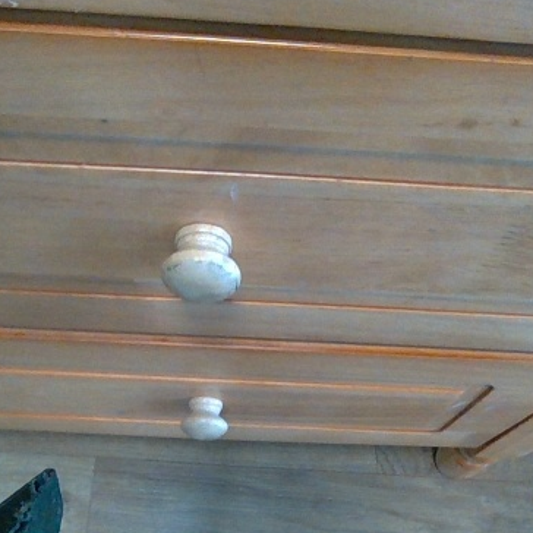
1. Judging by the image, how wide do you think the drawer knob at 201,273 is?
2.1 centimetres.
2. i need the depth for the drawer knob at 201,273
17.3 centimetres.
